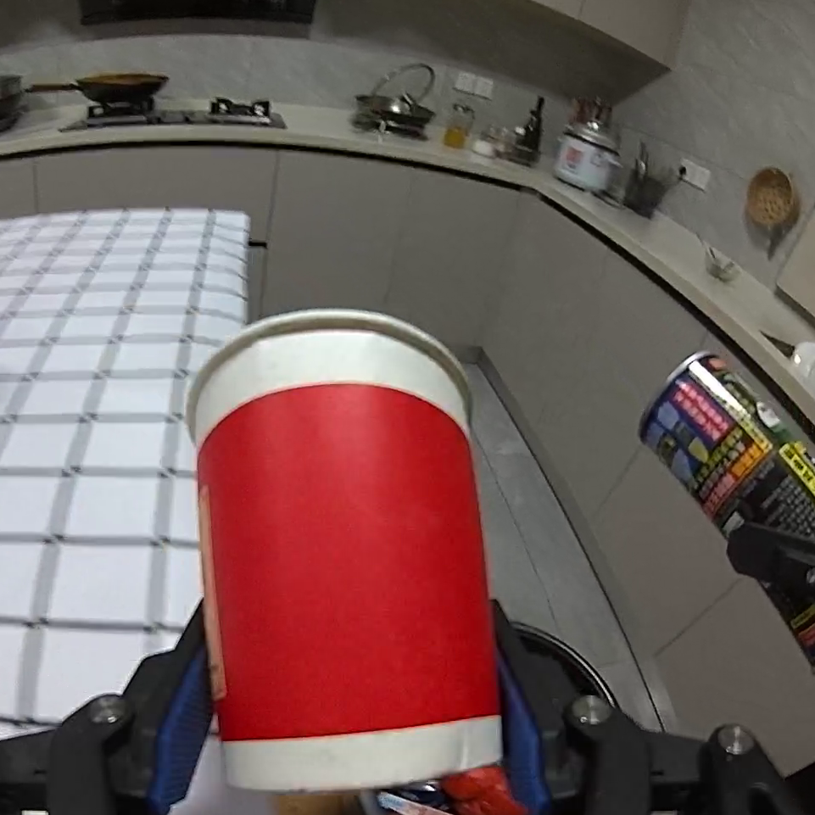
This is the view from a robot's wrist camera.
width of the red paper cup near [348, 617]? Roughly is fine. 0.05 m
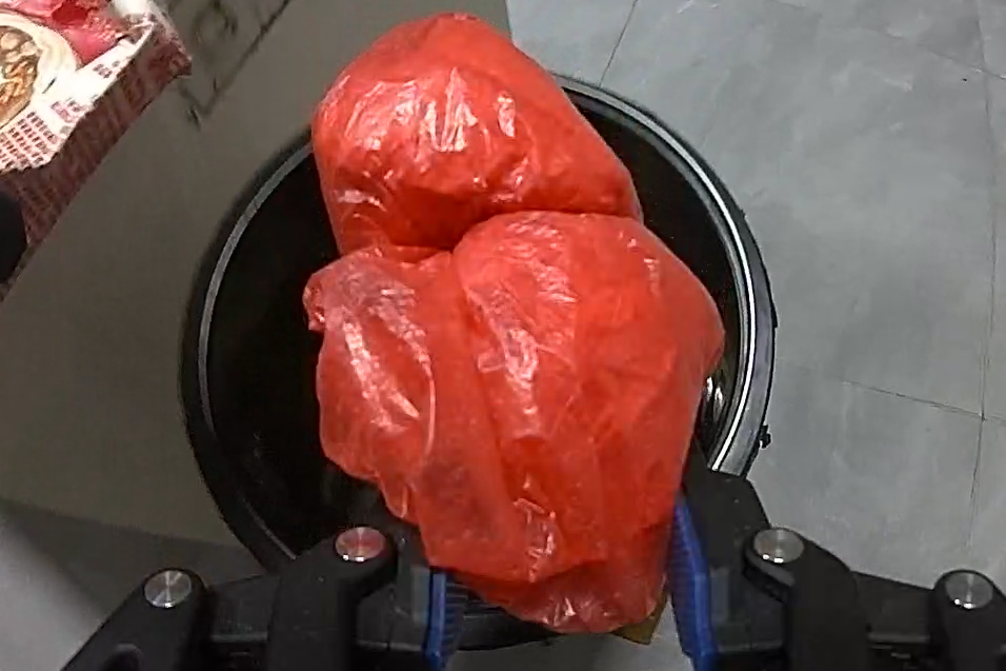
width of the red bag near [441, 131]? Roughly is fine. 0.05 m
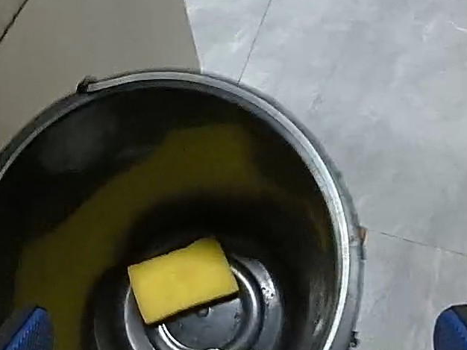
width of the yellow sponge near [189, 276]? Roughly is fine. 0.06 m
